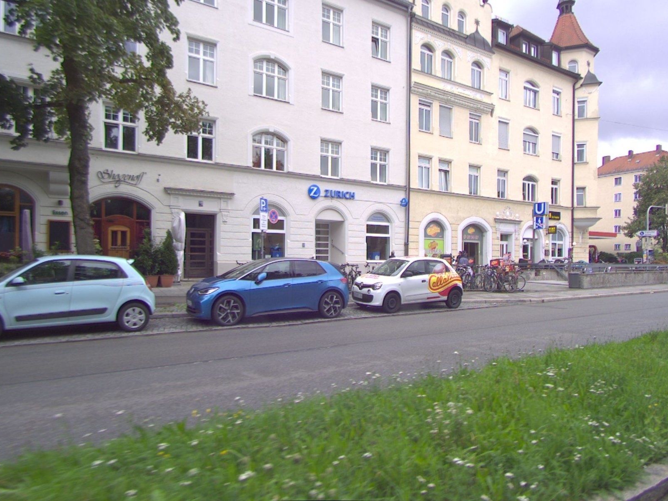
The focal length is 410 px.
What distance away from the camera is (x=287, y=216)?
829 inches

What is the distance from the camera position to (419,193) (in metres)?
25.8

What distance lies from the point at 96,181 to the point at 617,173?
8583cm

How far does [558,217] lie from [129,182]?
31.5 m

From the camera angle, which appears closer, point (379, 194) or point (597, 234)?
point (379, 194)

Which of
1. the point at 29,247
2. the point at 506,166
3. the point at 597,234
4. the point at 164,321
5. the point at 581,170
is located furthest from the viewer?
the point at 597,234

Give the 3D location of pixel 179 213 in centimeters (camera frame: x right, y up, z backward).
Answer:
(-632, 143, -1670)

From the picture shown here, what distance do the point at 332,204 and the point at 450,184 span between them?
9.26m

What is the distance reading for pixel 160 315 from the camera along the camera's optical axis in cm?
1030

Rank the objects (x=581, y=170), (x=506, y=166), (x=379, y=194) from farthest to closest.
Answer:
(x=581, y=170), (x=506, y=166), (x=379, y=194)

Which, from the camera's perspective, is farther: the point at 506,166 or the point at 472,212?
the point at 506,166

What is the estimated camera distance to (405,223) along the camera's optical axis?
25.0 meters

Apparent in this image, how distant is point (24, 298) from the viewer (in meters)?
7.51

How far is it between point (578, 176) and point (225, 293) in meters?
34.1

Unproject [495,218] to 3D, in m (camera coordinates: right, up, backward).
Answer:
(11.49, 2.20, -29.51)

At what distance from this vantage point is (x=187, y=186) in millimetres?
18347

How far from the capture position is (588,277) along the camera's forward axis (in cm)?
2042

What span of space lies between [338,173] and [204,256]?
8.40 metres

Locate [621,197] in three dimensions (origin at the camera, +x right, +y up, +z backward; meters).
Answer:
(51.81, 9.19, -75.37)

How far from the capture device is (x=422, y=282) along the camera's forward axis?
41.0 feet

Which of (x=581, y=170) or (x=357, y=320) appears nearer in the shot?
(x=357, y=320)

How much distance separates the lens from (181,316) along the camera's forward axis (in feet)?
34.2

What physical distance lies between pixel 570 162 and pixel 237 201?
28690 millimetres
